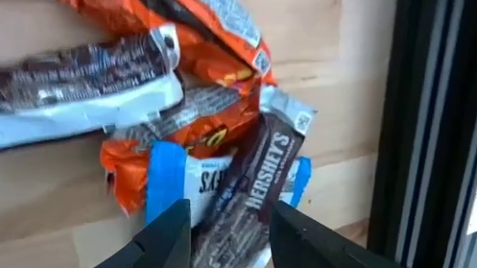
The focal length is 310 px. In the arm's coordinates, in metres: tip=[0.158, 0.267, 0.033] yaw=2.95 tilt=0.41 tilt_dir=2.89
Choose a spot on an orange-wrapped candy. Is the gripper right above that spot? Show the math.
Orange-wrapped candy: at (210, 121)
Spot straight below the gripper: (221, 201)
Error right in the picture ≈ 0.000 m
Error up in the picture ≈ 0.028 m
Picture right, in the arm's axes = (cos(yaw), sin(yaw)) = (cos(2.95), sin(2.95)) = (-0.982, 0.190)
Picture up, in the arm's axes = (-sin(yaw), cos(yaw)) = (-0.190, -0.982)
Move = error right · picture right + error up · picture up = 0.000 · (-0.982, 0.190) + 0.028 · (-0.190, -0.982) = (-0.005, -0.027) m
Goal = tip + move = (0.158, 0.267) + (-0.005, -0.027) = (0.153, 0.240) m
Length of the move = √((-0.005)² + (-0.027)²) = 0.027 m
Lined up (within 0.02 m)? 0.027 ≥ 0.02, so no
